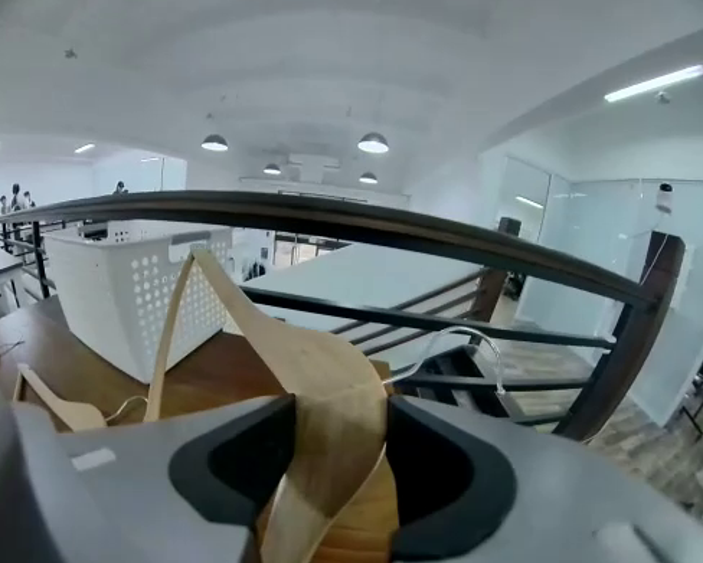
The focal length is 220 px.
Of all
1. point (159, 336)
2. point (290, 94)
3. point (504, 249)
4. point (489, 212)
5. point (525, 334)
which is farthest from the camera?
point (290, 94)

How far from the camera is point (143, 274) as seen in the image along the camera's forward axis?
0.685ft

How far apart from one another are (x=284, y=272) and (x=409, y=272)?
3.908ft

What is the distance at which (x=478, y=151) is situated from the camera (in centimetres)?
238.1

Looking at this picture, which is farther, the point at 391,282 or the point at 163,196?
the point at 391,282

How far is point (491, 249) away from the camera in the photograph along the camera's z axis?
42.2cm

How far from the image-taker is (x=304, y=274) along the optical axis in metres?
2.049

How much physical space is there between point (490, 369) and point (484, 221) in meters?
2.011

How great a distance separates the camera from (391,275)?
6.527ft

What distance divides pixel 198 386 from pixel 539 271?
0.732m

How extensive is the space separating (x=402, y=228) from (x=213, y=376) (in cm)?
43.1

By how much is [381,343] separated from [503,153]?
3009mm

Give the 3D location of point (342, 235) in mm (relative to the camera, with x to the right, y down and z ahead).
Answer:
(-19, -94, 439)

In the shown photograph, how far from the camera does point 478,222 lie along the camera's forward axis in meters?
2.724

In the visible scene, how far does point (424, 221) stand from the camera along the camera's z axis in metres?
0.417

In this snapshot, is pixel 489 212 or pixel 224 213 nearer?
pixel 224 213

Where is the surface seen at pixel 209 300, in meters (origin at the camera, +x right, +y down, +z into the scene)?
(-0.269, 0.034, 0.368)

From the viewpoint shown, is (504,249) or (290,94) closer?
(504,249)

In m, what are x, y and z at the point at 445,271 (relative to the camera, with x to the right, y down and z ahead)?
(0.884, -0.098, 1.961)

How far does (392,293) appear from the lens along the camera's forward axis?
201.4cm

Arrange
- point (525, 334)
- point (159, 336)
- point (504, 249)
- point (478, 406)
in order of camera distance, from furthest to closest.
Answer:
point (478, 406) > point (525, 334) > point (504, 249) > point (159, 336)

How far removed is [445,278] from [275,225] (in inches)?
73.01

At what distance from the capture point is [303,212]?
421mm
